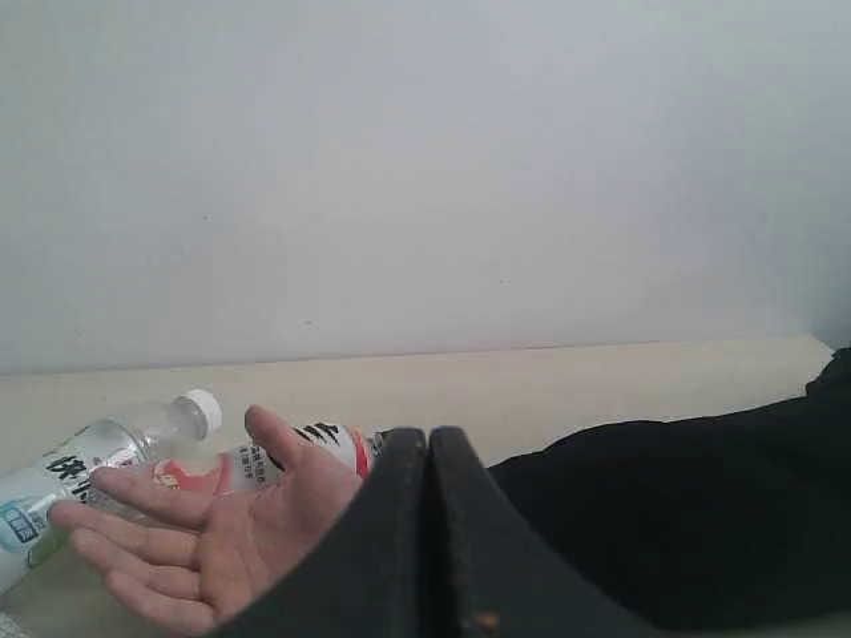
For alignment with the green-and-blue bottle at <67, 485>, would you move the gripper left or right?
Left!
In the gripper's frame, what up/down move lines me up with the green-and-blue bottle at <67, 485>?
190 mm down
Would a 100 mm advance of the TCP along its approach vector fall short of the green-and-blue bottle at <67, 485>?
yes
